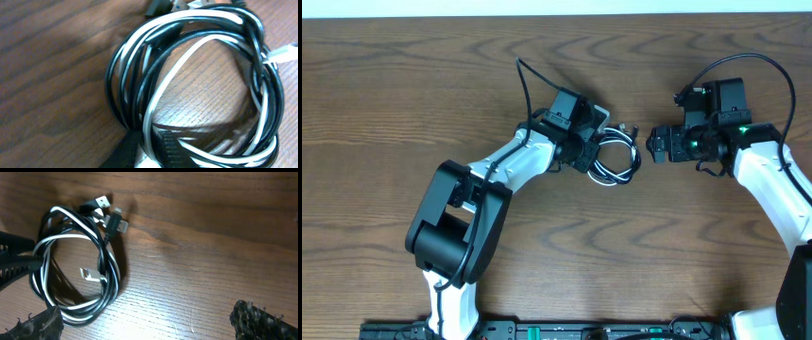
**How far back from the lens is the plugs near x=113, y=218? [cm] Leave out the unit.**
18.8

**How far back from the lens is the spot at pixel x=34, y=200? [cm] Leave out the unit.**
22.0

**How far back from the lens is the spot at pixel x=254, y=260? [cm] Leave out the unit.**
16.7

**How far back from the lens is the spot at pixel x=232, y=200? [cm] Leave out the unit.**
17.0

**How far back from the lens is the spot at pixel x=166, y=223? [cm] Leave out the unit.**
18.4

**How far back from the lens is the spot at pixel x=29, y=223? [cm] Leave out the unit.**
22.2

